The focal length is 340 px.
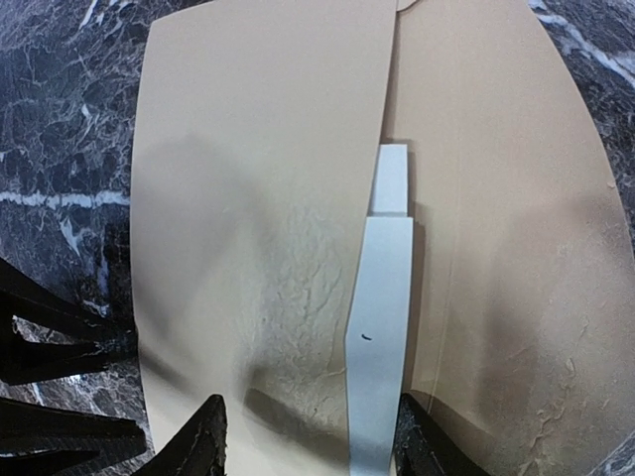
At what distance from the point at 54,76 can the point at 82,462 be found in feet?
0.570

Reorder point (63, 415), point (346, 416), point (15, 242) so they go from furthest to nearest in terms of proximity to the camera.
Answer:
point (15, 242) > point (346, 416) > point (63, 415)

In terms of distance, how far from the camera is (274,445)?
10.4 centimetres

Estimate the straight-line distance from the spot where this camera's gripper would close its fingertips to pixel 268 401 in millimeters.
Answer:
16

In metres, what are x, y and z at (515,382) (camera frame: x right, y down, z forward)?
(0.063, 0.044, 0.085)

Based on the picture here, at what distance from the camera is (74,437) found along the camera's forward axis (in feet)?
0.220

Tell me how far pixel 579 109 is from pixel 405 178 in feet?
0.201

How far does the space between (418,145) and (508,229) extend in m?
0.034

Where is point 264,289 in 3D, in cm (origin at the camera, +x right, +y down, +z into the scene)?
(-1.3, 1.5, 10.0)

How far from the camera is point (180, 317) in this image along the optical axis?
0.363 feet

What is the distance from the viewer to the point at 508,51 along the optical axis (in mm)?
78

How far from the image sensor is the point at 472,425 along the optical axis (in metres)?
0.089

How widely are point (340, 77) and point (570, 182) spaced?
74 millimetres

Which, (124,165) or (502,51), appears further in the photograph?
(124,165)

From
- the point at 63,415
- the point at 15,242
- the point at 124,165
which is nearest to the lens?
the point at 63,415

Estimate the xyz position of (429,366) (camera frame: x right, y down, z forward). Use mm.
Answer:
(36, 38, 92)

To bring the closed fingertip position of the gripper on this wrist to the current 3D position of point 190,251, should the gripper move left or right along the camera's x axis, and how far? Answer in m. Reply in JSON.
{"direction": "left", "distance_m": 0.039}

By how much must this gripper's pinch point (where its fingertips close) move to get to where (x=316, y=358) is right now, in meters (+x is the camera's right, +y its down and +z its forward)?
(0.002, -0.017, 0.003)

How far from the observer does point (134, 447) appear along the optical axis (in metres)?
0.083

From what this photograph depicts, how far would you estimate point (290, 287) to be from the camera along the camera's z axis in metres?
0.097

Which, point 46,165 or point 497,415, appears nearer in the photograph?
point 497,415

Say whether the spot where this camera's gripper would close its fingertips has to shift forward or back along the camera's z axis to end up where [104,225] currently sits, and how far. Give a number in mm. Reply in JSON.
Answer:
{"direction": "forward", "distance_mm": 27}

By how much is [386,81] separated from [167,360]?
0.120 metres

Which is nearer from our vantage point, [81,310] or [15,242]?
[81,310]

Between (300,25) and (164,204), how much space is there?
0.245 ft

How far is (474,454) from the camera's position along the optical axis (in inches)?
3.51

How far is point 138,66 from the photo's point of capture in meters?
0.112
